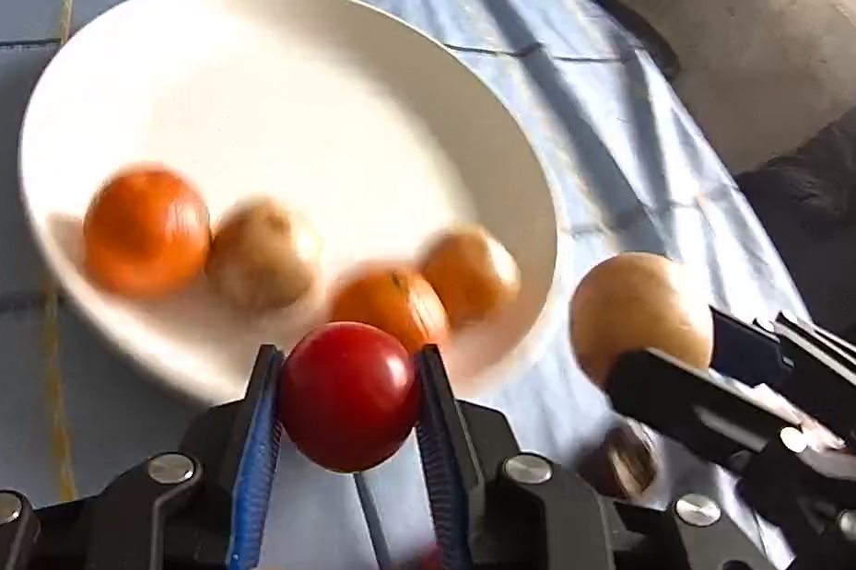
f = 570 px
Input: Give me the depth of the white bowl.
Output: Looks like 30.7 cm.
Input: Tell me how far into the scene the red tomato near x=346, y=388 sits, measured from the camera.
Output: That's 10.2 cm.
Input: Give your best guess for how wide the red tomato near x=346, y=388 is.
Output: 2.7 cm or so.
